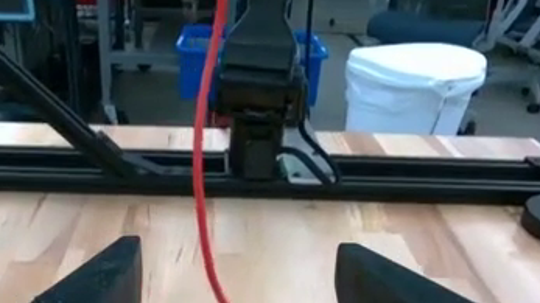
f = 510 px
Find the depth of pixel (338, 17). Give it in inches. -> 182.1 in.
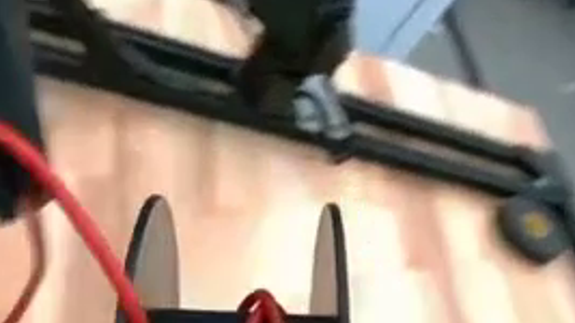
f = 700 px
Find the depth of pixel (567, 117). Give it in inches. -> 108.3 in.
